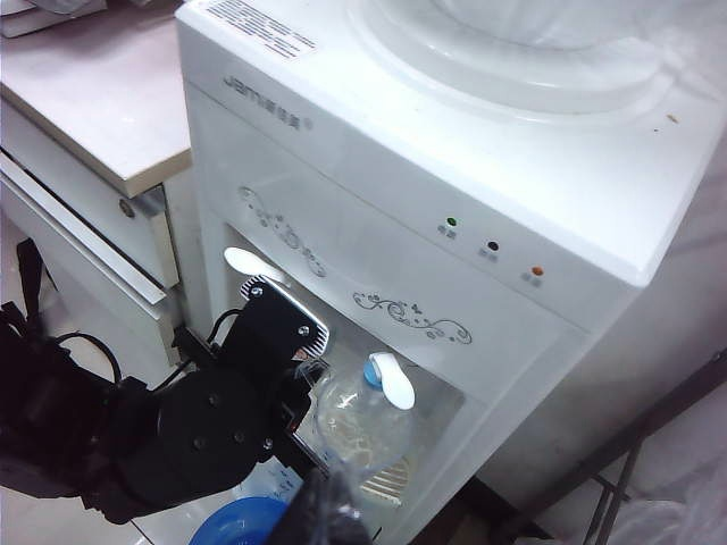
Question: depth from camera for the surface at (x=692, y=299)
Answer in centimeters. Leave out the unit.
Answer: 53.9

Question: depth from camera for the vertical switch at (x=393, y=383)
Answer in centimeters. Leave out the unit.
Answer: 35.3

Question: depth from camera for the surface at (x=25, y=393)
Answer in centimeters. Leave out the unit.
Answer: 25.7

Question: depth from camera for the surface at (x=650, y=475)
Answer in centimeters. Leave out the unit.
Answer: 70.0

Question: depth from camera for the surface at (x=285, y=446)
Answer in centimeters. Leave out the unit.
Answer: 36.2

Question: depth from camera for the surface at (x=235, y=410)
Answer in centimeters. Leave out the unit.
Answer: 30.1

